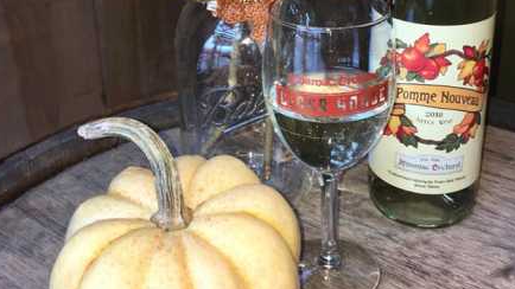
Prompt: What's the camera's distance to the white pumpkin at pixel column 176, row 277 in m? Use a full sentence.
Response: The z-distance from the camera to the white pumpkin at pixel column 176, row 277 is 0.498 m.

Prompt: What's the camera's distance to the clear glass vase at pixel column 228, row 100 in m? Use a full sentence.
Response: The z-distance from the camera to the clear glass vase at pixel column 228, row 100 is 0.681 m.

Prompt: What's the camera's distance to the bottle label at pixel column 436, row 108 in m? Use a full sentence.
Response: The z-distance from the camera to the bottle label at pixel column 436, row 108 is 0.601 m.

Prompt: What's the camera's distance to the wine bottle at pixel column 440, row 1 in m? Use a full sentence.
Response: The z-distance from the camera to the wine bottle at pixel column 440, row 1 is 0.635 m.

